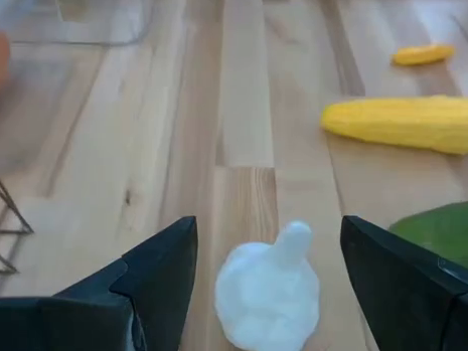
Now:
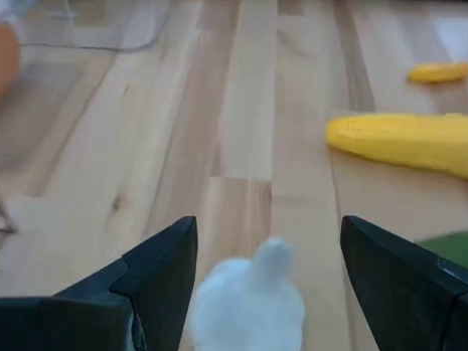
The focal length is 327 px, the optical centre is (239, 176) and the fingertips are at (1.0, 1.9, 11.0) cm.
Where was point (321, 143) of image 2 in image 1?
[318, 128]
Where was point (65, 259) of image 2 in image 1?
[83, 257]
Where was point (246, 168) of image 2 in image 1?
[249, 156]
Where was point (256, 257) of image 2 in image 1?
[276, 239]
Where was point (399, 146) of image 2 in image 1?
[390, 128]
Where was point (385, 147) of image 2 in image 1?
[378, 130]
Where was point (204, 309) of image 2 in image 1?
[227, 292]
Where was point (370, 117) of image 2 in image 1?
[362, 102]
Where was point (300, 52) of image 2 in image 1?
[288, 40]
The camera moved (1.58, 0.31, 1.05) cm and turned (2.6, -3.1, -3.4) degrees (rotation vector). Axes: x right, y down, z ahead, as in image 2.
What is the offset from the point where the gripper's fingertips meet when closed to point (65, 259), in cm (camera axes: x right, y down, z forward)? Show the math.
In image 1: (83, 257)
Lens distortion: small
Without the rotation = (83, 257) rotated by (-2.6, 3.1, 3.4) degrees = (98, 262)
Parallax in x = 98 − 65 = 33 px
Pixels from centre = 98 − 239 = -141 px
Depth = (focal length × move right − pixels from centre × move ahead) / parallax = (327 × 1.58 − (-141) × 1.05) / 33 = (516.66 − (-148.05)) / 33 = 664.71 / 33 = 20.1 cm
Right of the camera = (x − centre x) × depth / focal length = (65 − 239) × 20.1 / 327 = -10.7 cm
Down from the camera = (y − centre y) × depth / focal length = (259 − 176) × 20.1 / 327 = 5.1 cm
Offset = (right, down, depth) − fingertips = (-10.7, 5.1, 20.1) − (1.0, 1.9, 11.0) = (-11.7, 3.2, 9.1) cm
Between the fingers? no
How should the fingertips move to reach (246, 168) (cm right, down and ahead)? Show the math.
In image 1: (249, 156)
Lens distortion: small
Without the rotation = (249, 156) rotated by (-2.6, 3.1, 3.4) degrees = (267, 172)
Parallax in x = 267 − 246 = 21 px
Pixels from centre = 267 − 239 = 28 px
Depth = (focal length × move right − pixels from centre × move ahead) / parallax = (327 × 1.58 − 28 × 1.05) / 21 = (516.66 − 29.4) / 21 = 487.26 / 21 = 23.2 cm
Right of the camera = (x − centre x) × depth / focal length = (246 − 239) × 23.2 / 327 = 0.5 cm
Down from the camera = (y − centre y) × depth / focal length = (168 − 176) × 23.2 / 327 = -0.6 cm
Offset = (right, down, depth) − fingertips = (0.5, -0.6, 23.2) − (1.0, 1.9, 11.0) = (-0.5, -2.5, 12.2) cm
Between the fingers? no
